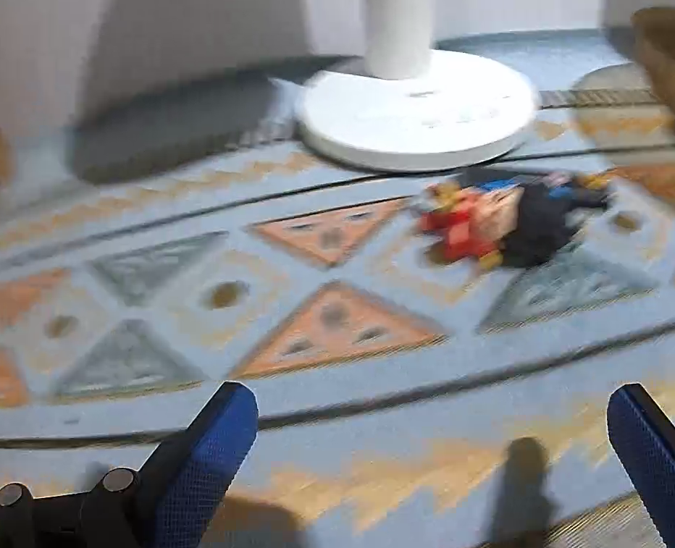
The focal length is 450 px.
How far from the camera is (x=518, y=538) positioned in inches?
4.40

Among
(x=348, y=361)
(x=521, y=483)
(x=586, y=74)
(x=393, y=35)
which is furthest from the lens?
(x=586, y=74)

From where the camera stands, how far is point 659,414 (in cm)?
7.8

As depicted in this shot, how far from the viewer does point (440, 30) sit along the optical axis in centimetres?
33.3

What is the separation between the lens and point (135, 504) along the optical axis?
6.8 centimetres

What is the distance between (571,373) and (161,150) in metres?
0.296

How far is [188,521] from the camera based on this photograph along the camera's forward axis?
0.250 feet

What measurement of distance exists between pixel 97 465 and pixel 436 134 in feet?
0.766

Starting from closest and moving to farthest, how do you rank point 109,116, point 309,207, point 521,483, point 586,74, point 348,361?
1. point 521,483
2. point 348,361
3. point 309,207
4. point 586,74
5. point 109,116

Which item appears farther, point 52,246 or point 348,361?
point 52,246

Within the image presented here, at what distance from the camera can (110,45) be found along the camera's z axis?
12.44 inches

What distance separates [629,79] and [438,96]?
0.198 metres

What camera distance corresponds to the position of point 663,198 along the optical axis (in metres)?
0.199

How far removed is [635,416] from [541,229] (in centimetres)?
9.9

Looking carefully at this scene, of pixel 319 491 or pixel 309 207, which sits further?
pixel 309 207

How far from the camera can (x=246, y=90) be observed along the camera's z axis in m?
0.340

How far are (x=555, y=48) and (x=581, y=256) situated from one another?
262 millimetres

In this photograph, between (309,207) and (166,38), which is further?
(166,38)

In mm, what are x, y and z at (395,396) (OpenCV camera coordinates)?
(20, 44, 154)

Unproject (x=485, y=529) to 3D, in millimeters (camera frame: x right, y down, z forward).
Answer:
(42, 80, 117)

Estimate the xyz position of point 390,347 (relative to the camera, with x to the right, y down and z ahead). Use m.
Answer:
(0.020, 0.028, 0.168)

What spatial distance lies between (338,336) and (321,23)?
0.277 metres

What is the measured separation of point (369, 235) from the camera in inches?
8.32
